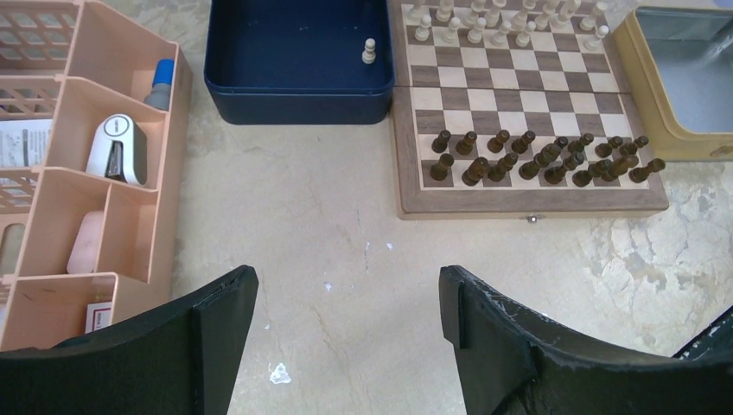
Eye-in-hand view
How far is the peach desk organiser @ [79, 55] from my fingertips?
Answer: 324 millimetres
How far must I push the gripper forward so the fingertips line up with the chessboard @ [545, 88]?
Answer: 307 millimetres
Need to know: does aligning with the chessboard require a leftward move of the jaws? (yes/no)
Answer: No
